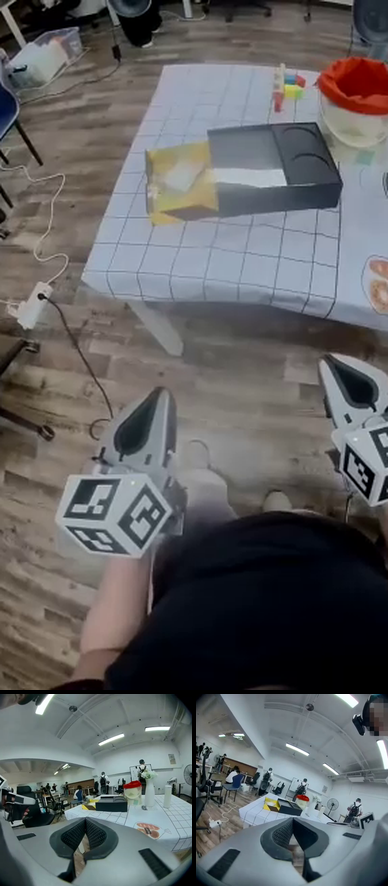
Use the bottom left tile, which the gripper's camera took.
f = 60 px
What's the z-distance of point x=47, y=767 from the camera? About 414.5 centimeters.
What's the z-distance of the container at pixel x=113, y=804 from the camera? About 43.5 centimeters.
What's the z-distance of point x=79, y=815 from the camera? About 41.1 centimeters.
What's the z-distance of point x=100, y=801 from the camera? About 53.2 centimeters.
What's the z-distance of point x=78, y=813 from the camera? About 44.2 centimeters.
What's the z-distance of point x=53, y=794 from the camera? About 225.9 centimeters.
